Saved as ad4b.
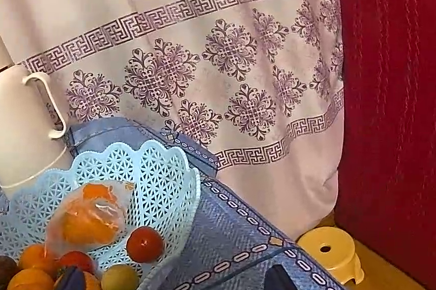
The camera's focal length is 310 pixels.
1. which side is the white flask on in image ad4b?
left
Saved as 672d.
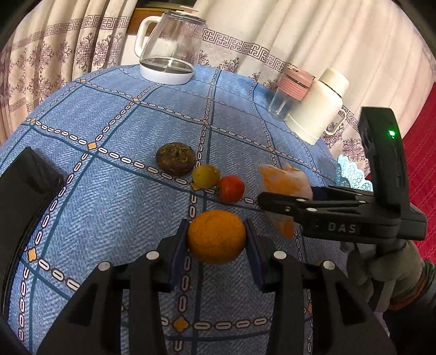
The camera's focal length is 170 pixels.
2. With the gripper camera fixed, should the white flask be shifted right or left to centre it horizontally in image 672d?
left
